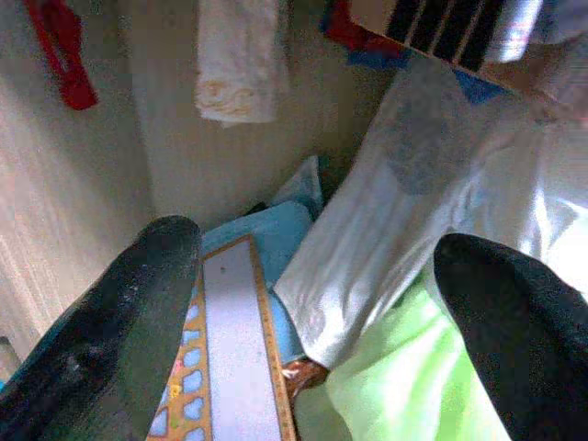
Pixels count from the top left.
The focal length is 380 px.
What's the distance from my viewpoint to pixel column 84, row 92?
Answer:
40.4cm
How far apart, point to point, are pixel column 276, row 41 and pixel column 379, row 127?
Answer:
17.0cm
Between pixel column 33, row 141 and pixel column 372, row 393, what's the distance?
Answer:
39.4cm
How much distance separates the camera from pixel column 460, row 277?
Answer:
9.0cm
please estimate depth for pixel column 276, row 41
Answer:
39.0cm
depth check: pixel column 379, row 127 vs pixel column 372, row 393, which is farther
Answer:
pixel column 379, row 127
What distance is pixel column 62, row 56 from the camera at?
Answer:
37.4cm
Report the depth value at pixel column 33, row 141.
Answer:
34.4cm
